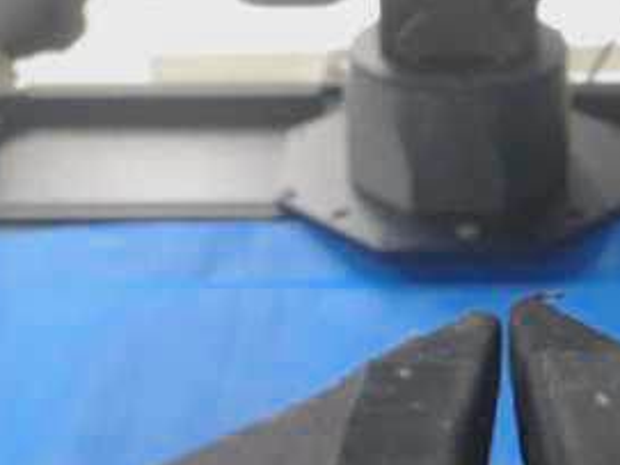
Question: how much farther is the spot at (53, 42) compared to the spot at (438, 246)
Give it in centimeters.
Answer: 113.5

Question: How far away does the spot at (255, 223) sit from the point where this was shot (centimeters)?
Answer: 67.8

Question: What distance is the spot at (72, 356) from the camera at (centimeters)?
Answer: 58.9

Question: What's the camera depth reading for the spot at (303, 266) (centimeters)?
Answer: 64.1

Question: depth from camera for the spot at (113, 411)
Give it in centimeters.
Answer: 55.5

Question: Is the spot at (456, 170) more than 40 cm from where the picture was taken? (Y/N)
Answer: Y.

